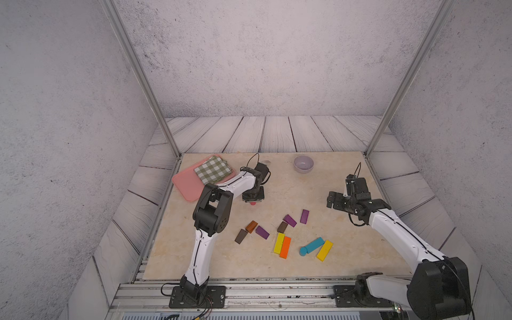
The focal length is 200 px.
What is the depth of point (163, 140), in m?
1.12
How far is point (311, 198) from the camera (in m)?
1.05
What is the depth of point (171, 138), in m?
1.16
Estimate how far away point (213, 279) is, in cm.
81.5
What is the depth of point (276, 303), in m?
0.73
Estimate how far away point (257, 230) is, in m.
0.90
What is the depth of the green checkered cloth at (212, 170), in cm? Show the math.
True size ≈ 17.9 cm
Edge pixels: (199, 178), (226, 161)
Size in the image = √((226 − 199)² + (178 − 161)²) = 32 px
Distance = focal length × true size ÷ size in the image = 200 × 17.9 ÷ 32 = 111.9 cm
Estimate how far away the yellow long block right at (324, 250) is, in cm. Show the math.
True size ≈ 9.2 cm
Edge pixels: (319, 259), (329, 240)
Size in the image = √((329 − 319)² + (259 − 240)²) = 21 px
Distance = focal length × true size ÷ size in the image = 200 × 9.2 ÷ 21 = 87.6 cm
